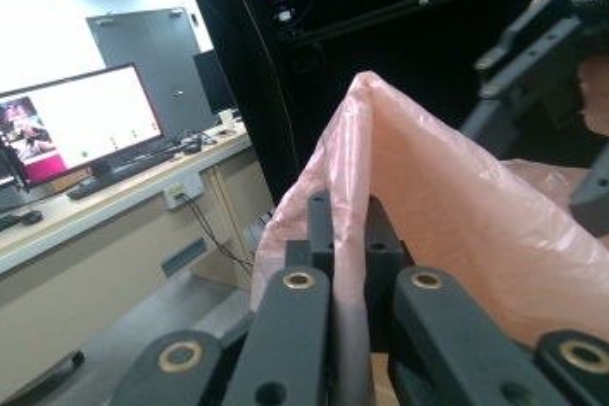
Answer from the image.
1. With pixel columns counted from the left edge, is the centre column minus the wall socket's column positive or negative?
positive
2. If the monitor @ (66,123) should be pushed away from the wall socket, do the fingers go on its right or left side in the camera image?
right
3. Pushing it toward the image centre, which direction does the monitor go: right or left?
right
